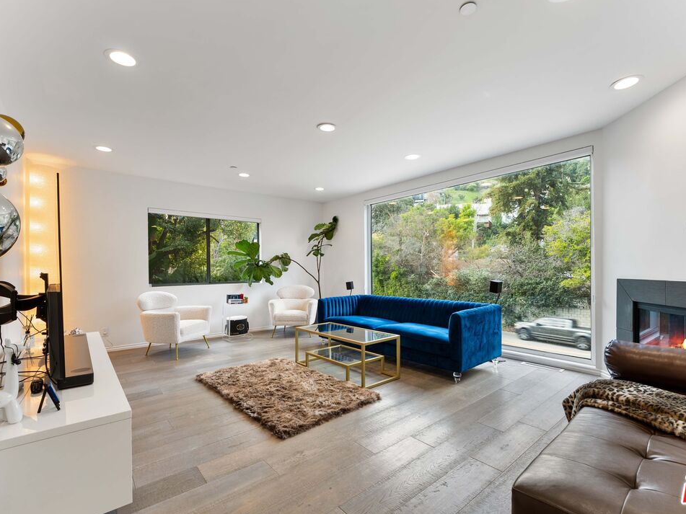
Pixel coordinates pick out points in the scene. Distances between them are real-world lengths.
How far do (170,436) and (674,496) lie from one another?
8.99 feet

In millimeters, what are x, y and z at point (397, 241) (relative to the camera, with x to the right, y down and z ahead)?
(976, -280, 5798)

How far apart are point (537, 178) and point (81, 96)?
4.68m

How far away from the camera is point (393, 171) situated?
4.92 metres

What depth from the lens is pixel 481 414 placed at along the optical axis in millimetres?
2668

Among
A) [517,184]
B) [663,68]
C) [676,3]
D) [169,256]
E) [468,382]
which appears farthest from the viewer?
[169,256]

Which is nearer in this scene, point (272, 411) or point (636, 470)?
point (636, 470)

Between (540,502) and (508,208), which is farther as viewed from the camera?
(508,208)

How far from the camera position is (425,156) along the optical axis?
4196 mm

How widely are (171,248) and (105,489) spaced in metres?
4.74

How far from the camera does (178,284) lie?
18.2 ft

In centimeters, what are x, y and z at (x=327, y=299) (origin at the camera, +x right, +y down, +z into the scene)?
(-24, 67, 516)

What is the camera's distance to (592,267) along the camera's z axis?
351 centimetres

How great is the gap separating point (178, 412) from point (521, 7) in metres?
3.68

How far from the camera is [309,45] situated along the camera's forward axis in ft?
6.78

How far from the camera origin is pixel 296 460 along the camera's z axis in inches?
82.2

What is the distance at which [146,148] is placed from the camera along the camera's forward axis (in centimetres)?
388

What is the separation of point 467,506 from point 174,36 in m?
3.09

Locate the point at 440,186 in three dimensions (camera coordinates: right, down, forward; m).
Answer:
(1.49, -1.08, 4.99)

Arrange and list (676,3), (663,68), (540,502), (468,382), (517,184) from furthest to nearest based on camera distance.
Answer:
1. (517,184)
2. (468,382)
3. (663,68)
4. (676,3)
5. (540,502)

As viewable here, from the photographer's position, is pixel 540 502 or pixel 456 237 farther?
pixel 456 237

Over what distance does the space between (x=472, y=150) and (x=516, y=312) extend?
216 centimetres

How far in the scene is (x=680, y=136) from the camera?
99.1 inches
